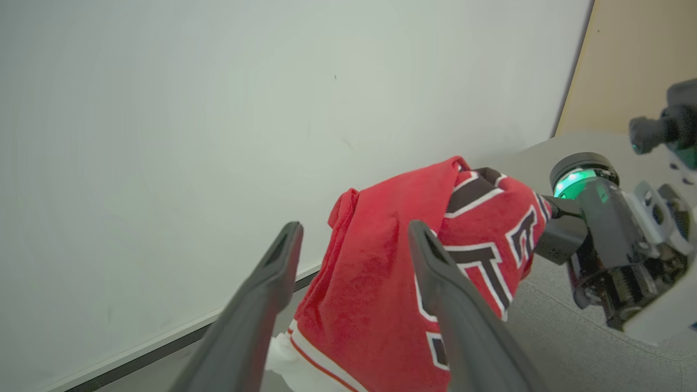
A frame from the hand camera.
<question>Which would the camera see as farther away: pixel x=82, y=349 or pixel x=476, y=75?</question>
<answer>pixel x=476, y=75</answer>
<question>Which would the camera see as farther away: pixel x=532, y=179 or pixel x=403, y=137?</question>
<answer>pixel x=403, y=137</answer>
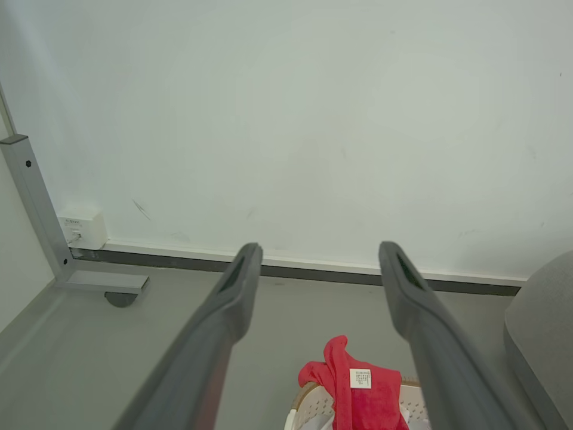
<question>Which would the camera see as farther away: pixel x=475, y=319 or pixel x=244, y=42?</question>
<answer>pixel x=475, y=319</answer>
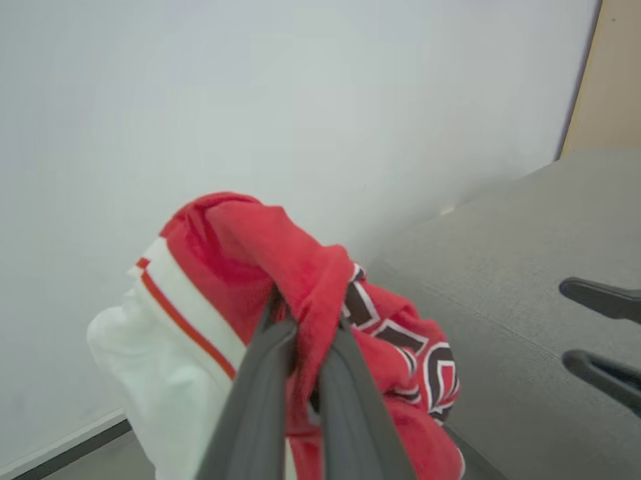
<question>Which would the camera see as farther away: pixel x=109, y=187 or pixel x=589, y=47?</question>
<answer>pixel x=589, y=47</answer>
